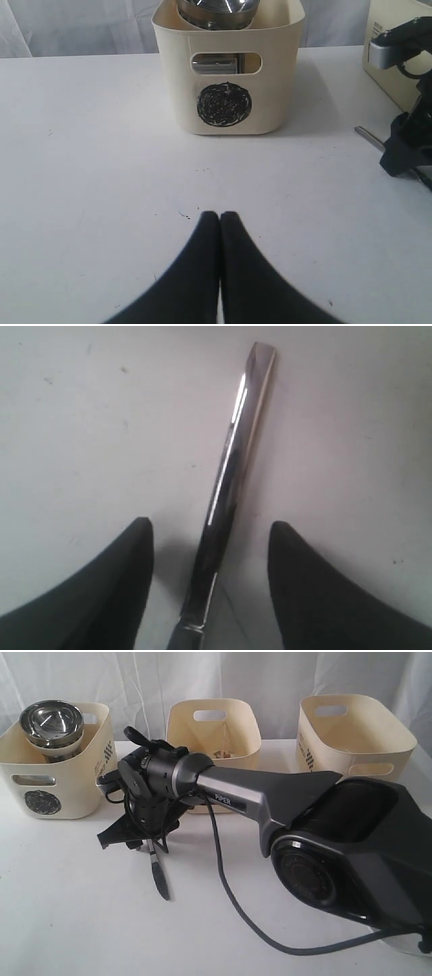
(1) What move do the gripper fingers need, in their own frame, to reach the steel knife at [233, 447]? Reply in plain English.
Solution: Shift 0.3 inches right, 1.4 inches up and 1.2 inches forward.
